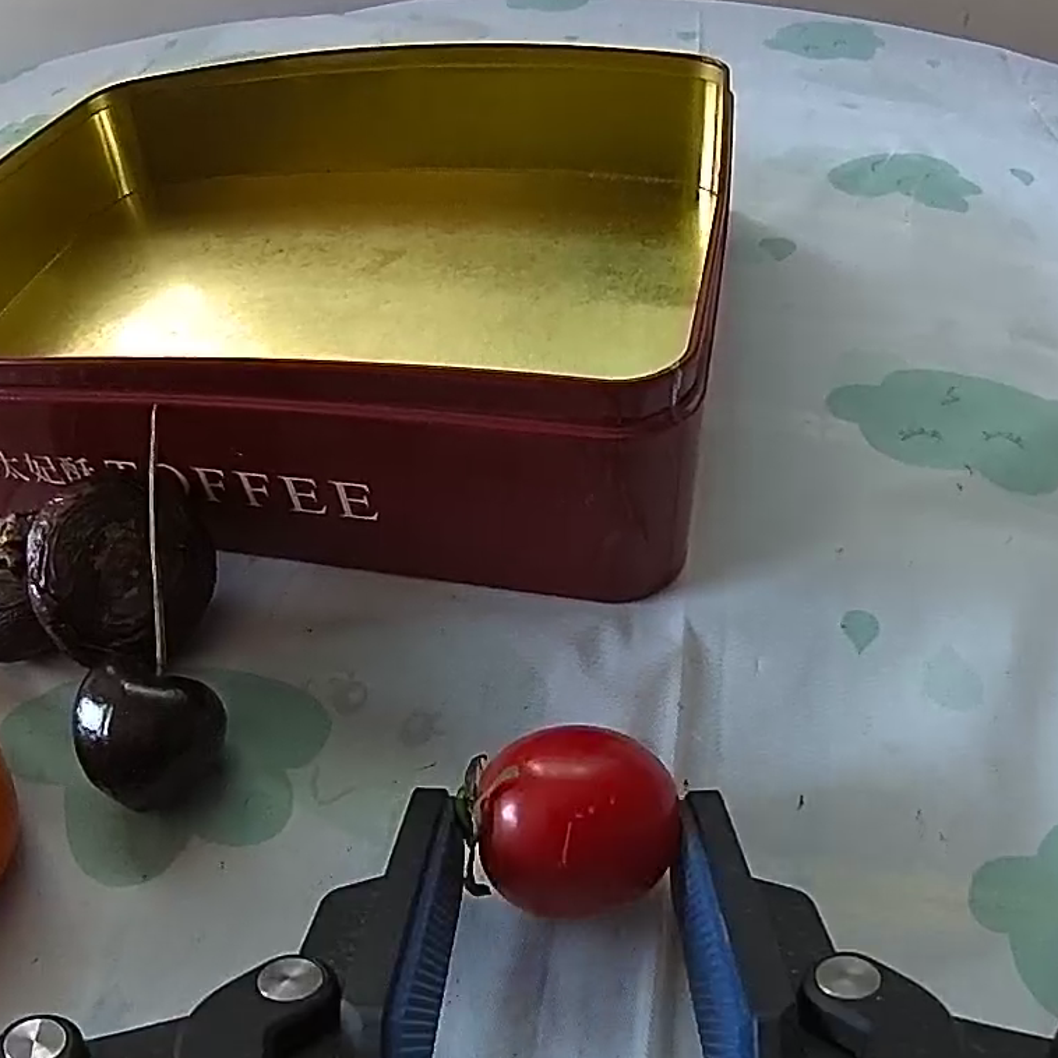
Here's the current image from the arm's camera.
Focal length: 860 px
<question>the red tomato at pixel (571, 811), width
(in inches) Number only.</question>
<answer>1.1</answer>
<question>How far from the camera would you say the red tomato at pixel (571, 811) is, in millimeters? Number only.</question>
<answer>107</answer>
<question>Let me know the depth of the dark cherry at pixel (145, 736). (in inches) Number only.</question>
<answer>5.0</answer>
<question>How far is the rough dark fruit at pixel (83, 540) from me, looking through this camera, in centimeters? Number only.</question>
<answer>13.8</answer>
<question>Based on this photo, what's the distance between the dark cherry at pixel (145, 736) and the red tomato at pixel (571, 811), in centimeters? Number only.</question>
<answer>7.1</answer>
